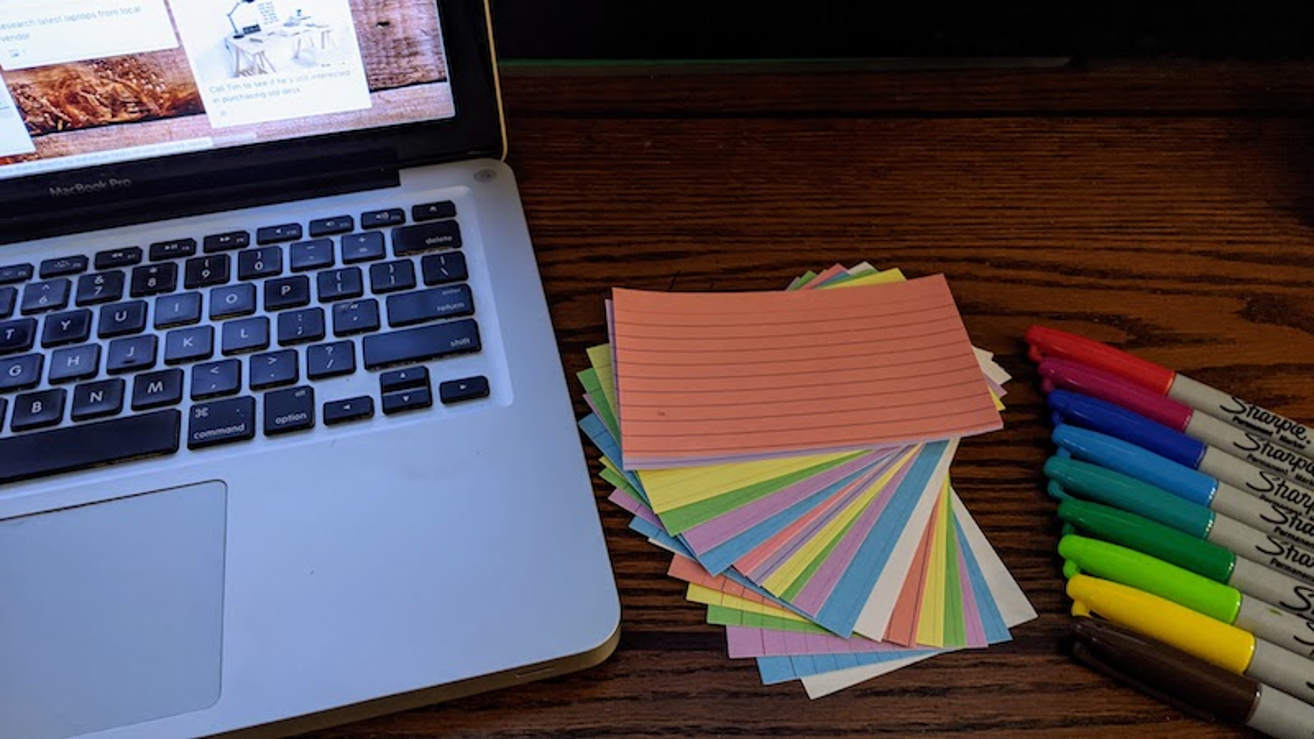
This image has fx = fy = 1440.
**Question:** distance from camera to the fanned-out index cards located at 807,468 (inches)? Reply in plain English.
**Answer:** Along the camera's viewing axis, the fanned-out index cards located at 807,468 is 19.2 in out.

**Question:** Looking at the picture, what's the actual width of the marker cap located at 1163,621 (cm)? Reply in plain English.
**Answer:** The physical width of the marker cap located at 1163,621 comes out to 1.2 cm.

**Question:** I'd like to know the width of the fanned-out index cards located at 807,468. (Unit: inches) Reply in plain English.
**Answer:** The fanned-out index cards located at 807,468 is approximately 6.4 in in width.

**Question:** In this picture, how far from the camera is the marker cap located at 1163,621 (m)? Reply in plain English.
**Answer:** In camera coordinates, the marker cap located at 1163,621 has a depth of 0.443 m.

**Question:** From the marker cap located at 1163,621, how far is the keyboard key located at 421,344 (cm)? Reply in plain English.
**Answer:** The marker cap located at 1163,621 and the keyboard key located at 421,344 sit about 25.8 cm from each other.

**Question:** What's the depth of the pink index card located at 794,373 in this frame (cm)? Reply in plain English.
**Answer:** From the viewpoint of this photo, the pink index card located at 794,373 is 50.9 cm away.

